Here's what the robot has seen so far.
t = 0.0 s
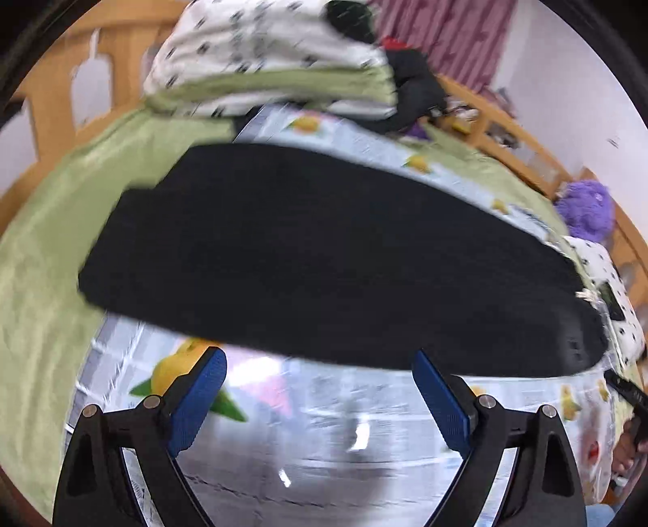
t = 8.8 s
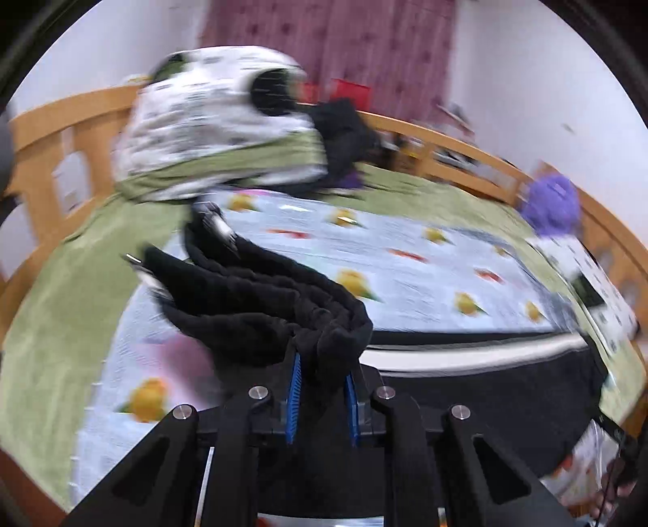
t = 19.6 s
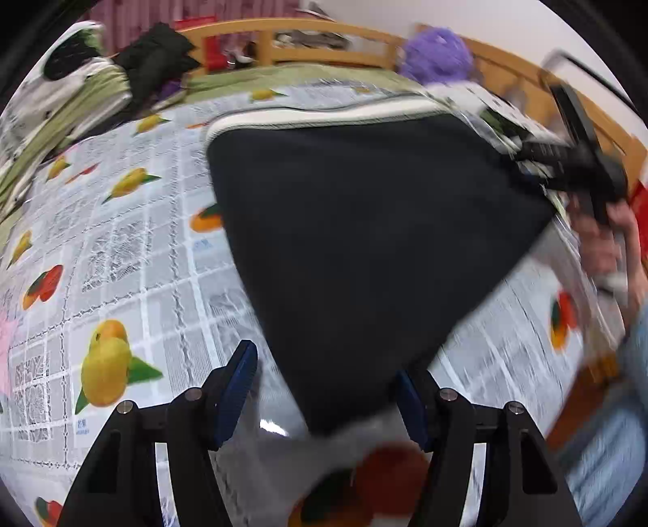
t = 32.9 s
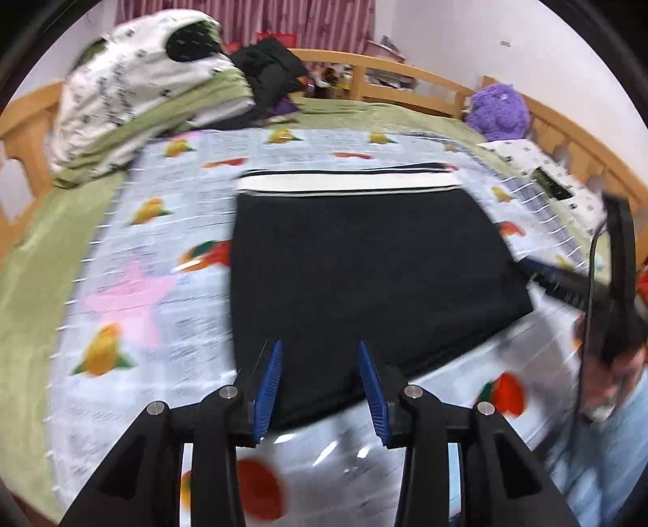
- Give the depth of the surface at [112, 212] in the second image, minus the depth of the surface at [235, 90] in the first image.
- 10.6cm
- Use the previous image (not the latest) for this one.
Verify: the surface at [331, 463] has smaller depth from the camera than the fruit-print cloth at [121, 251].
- yes
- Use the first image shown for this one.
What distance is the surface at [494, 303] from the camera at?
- approximately 25.0cm
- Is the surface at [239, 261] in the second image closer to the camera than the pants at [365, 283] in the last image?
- yes
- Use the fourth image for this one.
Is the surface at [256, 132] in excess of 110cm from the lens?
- no
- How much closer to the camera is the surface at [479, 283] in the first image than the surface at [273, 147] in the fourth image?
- 20.6cm
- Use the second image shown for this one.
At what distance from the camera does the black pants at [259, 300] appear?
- approximately 14.8cm
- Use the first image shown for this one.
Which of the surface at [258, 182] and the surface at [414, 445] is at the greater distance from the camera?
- the surface at [258, 182]
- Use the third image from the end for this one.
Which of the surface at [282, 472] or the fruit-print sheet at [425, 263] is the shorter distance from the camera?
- the surface at [282, 472]
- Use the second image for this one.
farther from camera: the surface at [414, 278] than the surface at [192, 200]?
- no
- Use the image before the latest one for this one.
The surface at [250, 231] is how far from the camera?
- approximately 14.4cm
